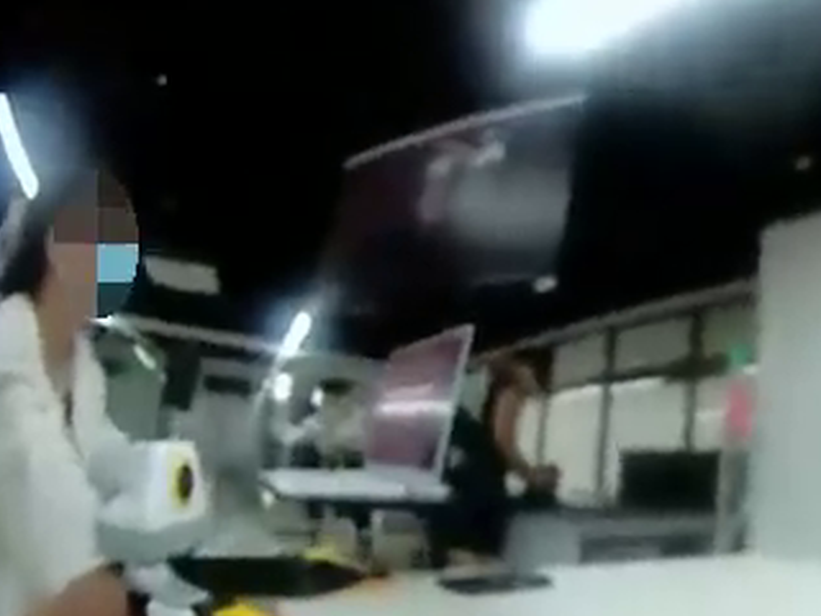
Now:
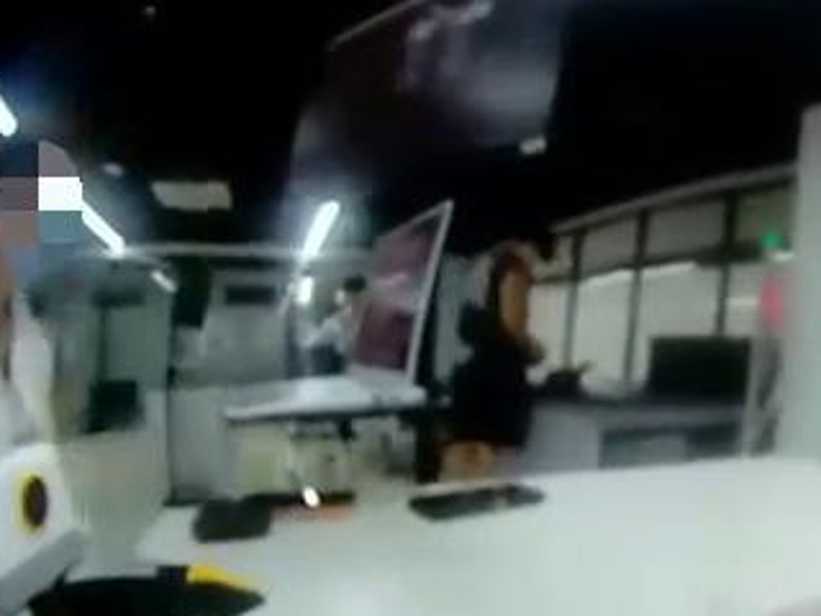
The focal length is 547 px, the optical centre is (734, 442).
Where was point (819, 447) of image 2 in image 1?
[791, 547]
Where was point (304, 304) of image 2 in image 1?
[281, 400]
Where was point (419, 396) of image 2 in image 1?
[446, 492]
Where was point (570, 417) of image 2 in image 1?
[549, 525]
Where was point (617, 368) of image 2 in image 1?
[589, 480]
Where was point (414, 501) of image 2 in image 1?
[440, 581]
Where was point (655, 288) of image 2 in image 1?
[624, 402]
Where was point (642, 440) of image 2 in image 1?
[618, 547]
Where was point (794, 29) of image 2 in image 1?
[754, 150]
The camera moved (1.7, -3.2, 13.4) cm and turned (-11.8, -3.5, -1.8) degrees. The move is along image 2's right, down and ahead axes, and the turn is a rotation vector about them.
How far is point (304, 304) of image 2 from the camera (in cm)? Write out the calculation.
Match in image 1: (281, 400)
Lens distortion: too large to triangulate
Depth: about 338.3 cm
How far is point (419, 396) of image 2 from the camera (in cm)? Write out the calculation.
Match in image 1: (446, 492)
Lens distortion: too large to triangulate
Depth: about 59.2 cm
